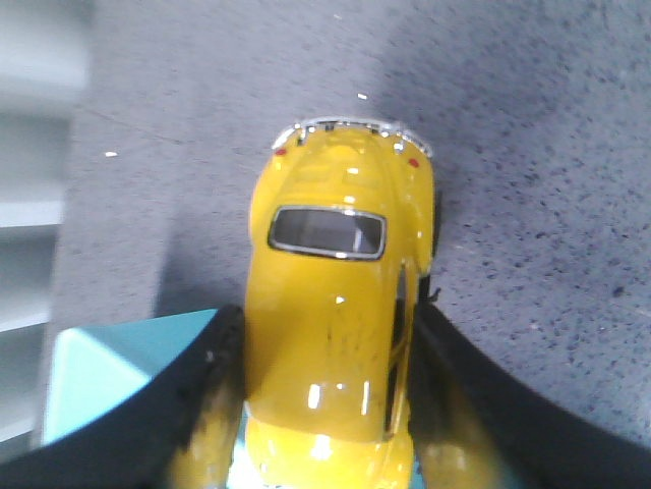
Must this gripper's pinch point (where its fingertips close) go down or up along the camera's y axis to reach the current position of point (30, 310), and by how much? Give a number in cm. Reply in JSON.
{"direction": "down", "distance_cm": 4.0}

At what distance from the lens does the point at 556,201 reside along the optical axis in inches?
8.79

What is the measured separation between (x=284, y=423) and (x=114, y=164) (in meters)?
0.32

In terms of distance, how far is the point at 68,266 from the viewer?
0.40m

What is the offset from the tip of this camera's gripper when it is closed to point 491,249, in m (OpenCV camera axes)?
(0.079, -0.021, 0.122)

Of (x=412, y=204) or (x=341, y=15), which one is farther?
(x=341, y=15)

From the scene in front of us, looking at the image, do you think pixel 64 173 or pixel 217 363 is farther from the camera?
pixel 64 173

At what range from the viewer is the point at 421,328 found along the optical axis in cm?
9.8

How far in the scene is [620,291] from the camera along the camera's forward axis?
21.3 cm

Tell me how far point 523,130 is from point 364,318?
16.3cm

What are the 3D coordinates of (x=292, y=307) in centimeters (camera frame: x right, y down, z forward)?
(-0.7, 1.7, 10.2)

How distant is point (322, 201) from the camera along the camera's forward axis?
106 mm

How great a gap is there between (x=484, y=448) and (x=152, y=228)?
1.067ft

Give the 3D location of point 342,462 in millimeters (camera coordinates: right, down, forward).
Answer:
(3, 47, 100)

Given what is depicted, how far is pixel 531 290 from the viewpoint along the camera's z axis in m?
0.23

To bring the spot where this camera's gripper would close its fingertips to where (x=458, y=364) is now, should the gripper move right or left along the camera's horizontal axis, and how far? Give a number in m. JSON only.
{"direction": "right", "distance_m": 0.022}

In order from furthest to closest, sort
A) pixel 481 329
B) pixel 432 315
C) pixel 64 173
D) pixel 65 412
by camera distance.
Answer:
pixel 64 173
pixel 65 412
pixel 481 329
pixel 432 315

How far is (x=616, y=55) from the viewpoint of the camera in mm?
210

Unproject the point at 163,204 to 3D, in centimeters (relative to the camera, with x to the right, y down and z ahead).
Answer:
(-11.3, -1.4, 34.7)

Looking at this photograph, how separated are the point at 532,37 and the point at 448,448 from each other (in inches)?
7.93

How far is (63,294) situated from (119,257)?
77 millimetres

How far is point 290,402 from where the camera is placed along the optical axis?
0.10 metres

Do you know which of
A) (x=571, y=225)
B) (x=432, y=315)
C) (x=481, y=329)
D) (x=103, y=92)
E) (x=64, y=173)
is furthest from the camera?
(x=64, y=173)

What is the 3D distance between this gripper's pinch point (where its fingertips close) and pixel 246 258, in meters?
0.20

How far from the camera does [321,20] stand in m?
0.28

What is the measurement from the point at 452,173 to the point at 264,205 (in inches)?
5.97
